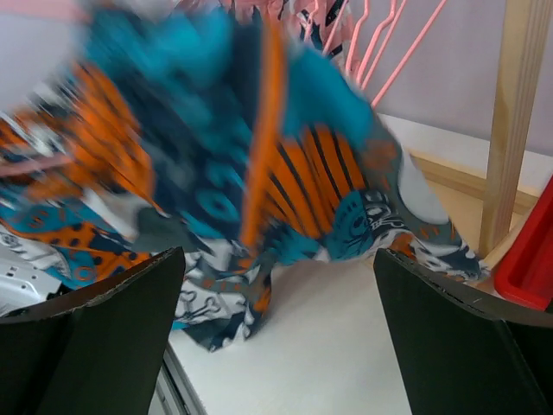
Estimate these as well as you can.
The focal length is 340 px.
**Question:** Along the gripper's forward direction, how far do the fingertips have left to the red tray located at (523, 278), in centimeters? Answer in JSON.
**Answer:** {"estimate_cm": 11.1}

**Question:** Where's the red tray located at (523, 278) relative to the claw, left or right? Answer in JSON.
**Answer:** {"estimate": "right"}

